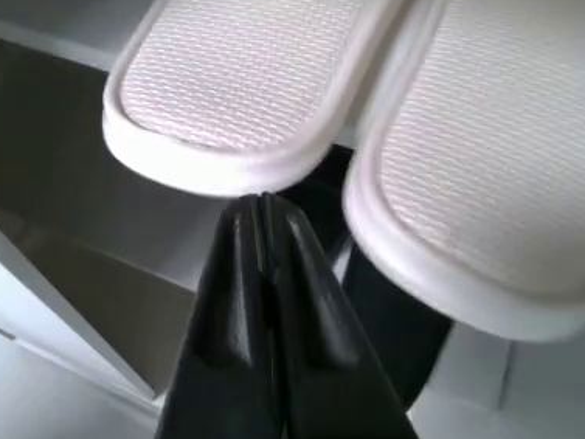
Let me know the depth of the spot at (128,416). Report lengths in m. 0.676 metres
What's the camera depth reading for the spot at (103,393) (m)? 0.679 metres
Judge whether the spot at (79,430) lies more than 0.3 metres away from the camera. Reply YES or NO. YES
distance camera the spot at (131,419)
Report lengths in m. 0.675 metres
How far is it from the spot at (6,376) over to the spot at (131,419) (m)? 0.201 metres
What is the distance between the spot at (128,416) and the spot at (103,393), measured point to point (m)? 0.048 metres
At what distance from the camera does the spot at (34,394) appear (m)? 0.677 metres
